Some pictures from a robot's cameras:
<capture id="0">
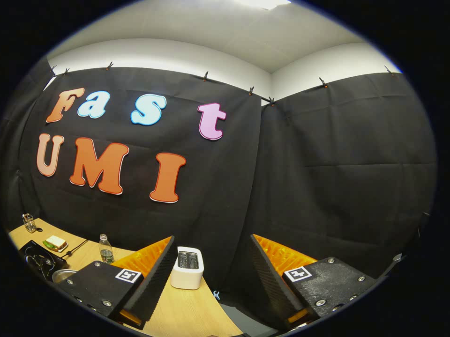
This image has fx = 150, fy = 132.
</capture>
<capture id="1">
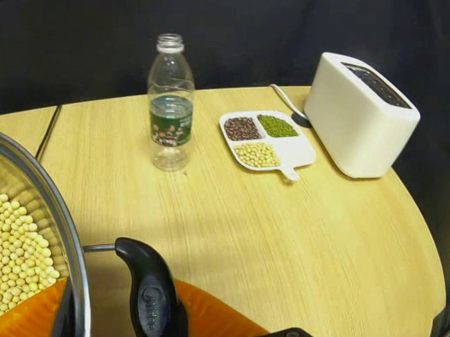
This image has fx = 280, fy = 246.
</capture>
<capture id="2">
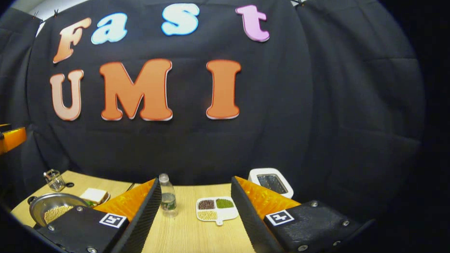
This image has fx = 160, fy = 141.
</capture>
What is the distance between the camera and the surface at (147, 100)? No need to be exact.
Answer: 585 mm
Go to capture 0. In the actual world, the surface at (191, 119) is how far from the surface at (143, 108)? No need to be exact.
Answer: 289 mm
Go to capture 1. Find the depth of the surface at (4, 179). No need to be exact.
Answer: 154 mm
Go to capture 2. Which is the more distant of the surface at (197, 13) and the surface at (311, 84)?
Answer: the surface at (311, 84)
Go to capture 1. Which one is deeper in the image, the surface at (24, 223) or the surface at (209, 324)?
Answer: the surface at (24, 223)
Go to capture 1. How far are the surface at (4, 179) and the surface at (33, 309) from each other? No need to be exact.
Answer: 124 mm
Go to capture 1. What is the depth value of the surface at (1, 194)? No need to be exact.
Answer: 163 mm
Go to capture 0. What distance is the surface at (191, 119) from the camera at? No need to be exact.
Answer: 833 mm
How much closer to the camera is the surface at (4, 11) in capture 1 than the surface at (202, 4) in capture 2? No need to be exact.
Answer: 176 mm
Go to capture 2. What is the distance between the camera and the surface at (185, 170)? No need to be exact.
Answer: 706 mm
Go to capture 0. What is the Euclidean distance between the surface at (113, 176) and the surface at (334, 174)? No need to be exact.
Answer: 1089 mm
